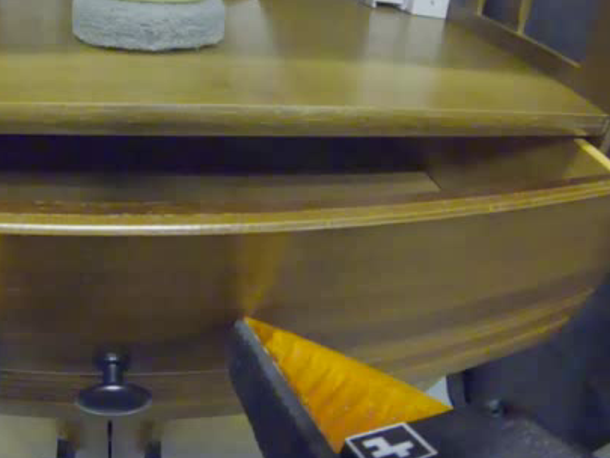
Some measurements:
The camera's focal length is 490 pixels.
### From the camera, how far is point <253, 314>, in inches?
5.9 in

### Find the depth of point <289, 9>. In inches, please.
11.5 in

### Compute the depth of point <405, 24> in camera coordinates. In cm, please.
31.2 cm

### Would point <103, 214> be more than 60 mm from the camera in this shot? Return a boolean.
true

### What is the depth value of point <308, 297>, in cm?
15.1 cm

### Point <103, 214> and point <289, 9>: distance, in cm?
24.3 cm

